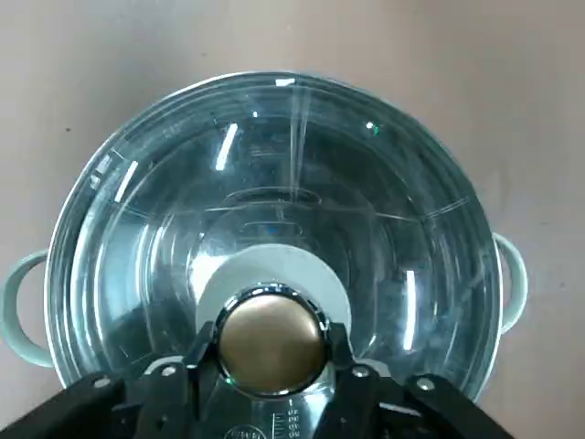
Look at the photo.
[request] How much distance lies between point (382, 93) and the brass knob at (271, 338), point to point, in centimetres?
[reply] ~27.6 cm
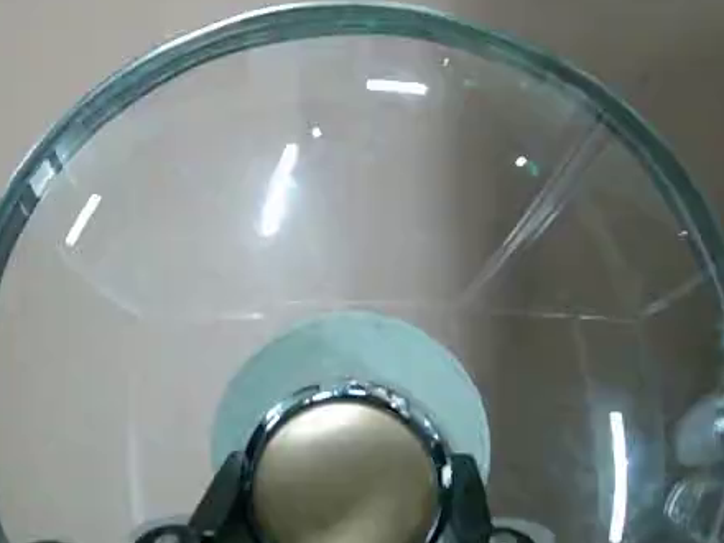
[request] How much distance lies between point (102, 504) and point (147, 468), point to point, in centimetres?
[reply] ~1.9 cm
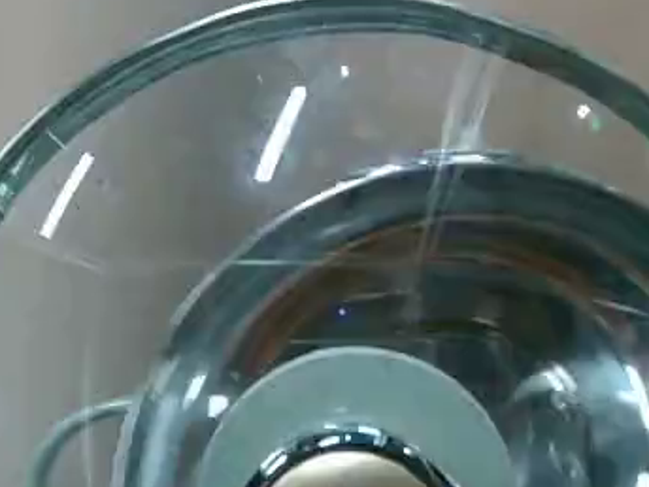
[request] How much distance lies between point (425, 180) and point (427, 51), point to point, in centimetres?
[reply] ~12.1 cm
